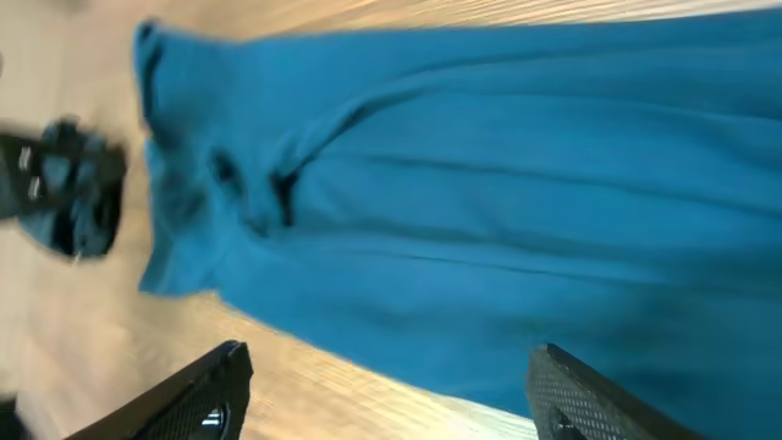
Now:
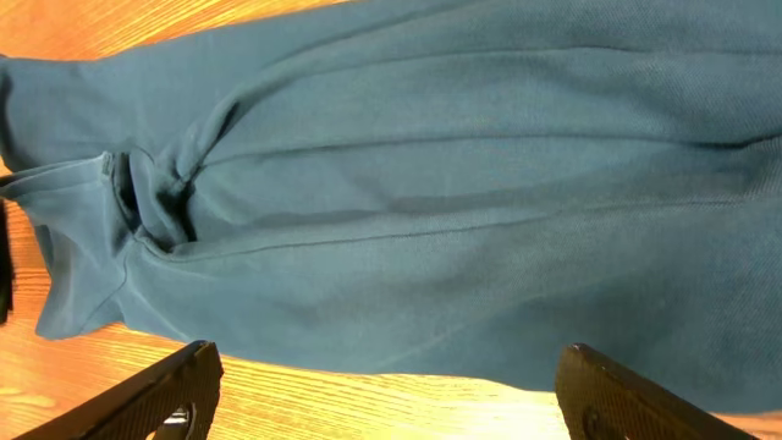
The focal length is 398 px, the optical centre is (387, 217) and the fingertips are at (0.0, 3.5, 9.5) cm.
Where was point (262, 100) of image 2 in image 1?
[388, 107]
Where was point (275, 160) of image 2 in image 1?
[391, 165]
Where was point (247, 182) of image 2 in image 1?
[357, 180]
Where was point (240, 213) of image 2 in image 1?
[343, 207]
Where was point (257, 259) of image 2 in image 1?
[349, 259]
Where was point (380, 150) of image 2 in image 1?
[503, 178]
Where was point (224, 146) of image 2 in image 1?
[341, 142]
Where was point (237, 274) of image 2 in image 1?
[328, 269]
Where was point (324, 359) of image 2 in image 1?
[398, 368]
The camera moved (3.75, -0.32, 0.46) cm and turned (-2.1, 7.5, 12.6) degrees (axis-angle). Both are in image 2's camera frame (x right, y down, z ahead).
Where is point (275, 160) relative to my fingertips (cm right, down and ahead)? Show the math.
Match in image 1: (391, 165)
Lens distortion: small
With the camera's turn undone = (391, 165) rotated by (2.1, -7.5, -12.6) degrees = (326, 156)
Shift in x = 326 - 275 = 51 px
Pixels from centre = 326 - 387 = -61 px
Depth = (focal length * move right - pixels from centre * move ahead) / shift = (398 * 3.75 - (-61) * 0.46) / 51 = (1492.5 - (-28.06)) / 51 = 1520.56 / 51 = 29.8 cm
Right of the camera = (x - centre x) * depth / focal length = (275 - 387) * 29.8 / 398 = -8.4 cm
Down from the camera = (y - centre y) * depth / focal length = (160 - 217) * 29.8 / 398 = -4.3 cm
Offset = (right, down, depth) - fingertips = (-8.4, -4.3, 29.8) - (0.0, 3.5, 9.5) = (-8.4, -7.8, 20.3) cm
Between the fingers? no
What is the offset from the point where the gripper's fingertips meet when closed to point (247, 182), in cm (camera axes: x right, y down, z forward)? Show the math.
Match in image 1: (357, 180)
Lens distortion: small
With the camera's turn undone = (357, 180) rotated by (2.1, -7.5, -12.6) degrees = (295, 178)
Shift in x = 295 - 247 = 48 px
Pixels from centre = 295 - 387 = -92 px
Depth = (focal length * move right - pixels from centre * move ahead) / shift = (398 * 3.75 - (-92) * 0.46) / 48 = (1492.5 - (-42.32)) / 48 = 1534.82 / 48 = 32.0 cm
Right of the camera = (x - centre x) * depth / focal length = (247 - 387) * 32.0 / 398 = -11.3 cm
Down from the camera = (y - centre y) * depth / focal length = (182 - 217) * 32.0 / 398 = -2.8 cm
Offset = (right, down, depth) - fingertips = (-11.3, -2.8, 32.0) - (0.0, 3.5, 9.5) = (-11.3, -6.3, 22.5) cm
Between the fingers? no
